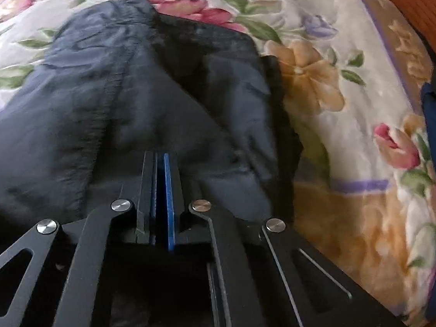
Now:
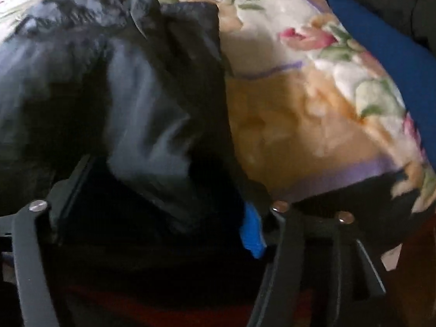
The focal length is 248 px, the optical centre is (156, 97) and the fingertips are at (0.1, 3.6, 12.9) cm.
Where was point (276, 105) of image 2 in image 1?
[355, 232]
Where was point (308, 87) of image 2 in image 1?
[384, 219]
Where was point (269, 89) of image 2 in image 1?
[354, 210]
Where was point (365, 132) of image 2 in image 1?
[404, 283]
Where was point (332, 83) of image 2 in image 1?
[403, 222]
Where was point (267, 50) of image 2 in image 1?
[362, 150]
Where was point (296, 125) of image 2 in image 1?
[363, 259]
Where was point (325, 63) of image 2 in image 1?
[405, 193]
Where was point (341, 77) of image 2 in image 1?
[411, 218]
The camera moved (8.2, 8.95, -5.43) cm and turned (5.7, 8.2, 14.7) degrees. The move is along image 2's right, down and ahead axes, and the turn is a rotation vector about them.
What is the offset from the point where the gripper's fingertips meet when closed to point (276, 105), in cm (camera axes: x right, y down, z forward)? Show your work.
Same point in image 1: (355, 232)
Lens distortion: too large to triangulate
Depth ~ 21.3 cm
Right of the camera ~ 11.2 cm
Down from the camera ~ 0.7 cm
Offset = (right, down, depth) - fingertips = (11.2, 0.7, 21.3) - (0.1, 3.6, 12.9) = (11.1, -2.9, 8.4) cm
Would closing now pinch that exact spot? no
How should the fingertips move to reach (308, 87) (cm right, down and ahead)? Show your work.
Same point in image 1: (384, 219)
Lens distortion: too large to triangulate
Depth ~ 21.5 cm
Right of the camera ~ 15.2 cm
Down from the camera ~ -1.0 cm
Offset = (right, down, depth) - fingertips = (15.2, -1.0, 21.5) - (0.1, 3.6, 12.9) = (15.1, -4.6, 8.6) cm
Would closing now pinch that exact spot? no
